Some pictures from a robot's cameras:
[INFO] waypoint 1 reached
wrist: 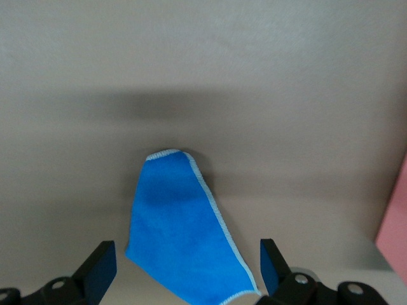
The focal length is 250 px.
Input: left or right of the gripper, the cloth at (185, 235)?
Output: left
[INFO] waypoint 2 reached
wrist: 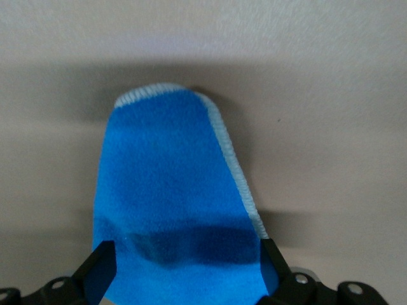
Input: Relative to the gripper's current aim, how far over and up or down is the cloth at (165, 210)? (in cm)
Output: 1.3 cm left / 2.9 cm up
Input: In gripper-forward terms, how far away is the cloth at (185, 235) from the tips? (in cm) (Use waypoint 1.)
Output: 13.4 cm
